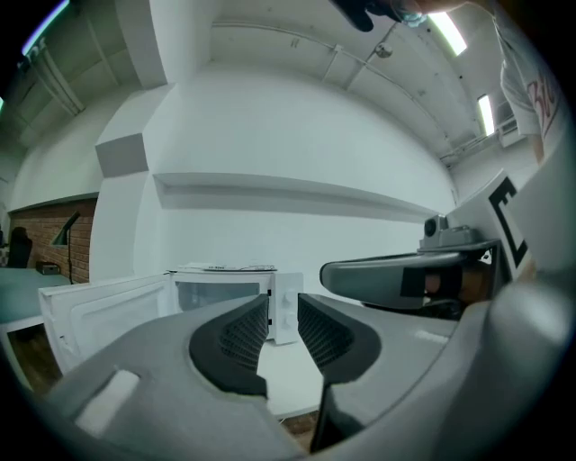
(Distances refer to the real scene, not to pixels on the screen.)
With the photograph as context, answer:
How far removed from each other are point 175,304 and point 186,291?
145mm

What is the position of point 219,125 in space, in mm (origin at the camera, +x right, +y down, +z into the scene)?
(-421, -643, 666)

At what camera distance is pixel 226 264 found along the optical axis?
70.0 cm

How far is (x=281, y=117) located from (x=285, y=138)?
8.50 inches

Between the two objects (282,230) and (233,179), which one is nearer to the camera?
(233,179)

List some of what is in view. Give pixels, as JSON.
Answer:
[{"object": "microwave", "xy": [270, 302]}]

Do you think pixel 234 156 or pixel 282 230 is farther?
pixel 282 230

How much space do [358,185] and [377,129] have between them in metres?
1.030

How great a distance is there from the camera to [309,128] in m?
0.846

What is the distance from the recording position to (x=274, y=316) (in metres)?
0.385

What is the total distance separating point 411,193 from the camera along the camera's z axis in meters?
1.101

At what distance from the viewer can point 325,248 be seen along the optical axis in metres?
0.874

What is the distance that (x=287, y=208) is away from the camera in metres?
0.855

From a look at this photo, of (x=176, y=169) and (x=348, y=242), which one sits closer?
(x=176, y=169)

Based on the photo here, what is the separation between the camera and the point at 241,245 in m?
0.741

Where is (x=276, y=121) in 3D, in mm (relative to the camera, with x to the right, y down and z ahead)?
(-72, -741, 782)

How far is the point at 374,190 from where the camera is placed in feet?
2.969

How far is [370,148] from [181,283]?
159.3 centimetres
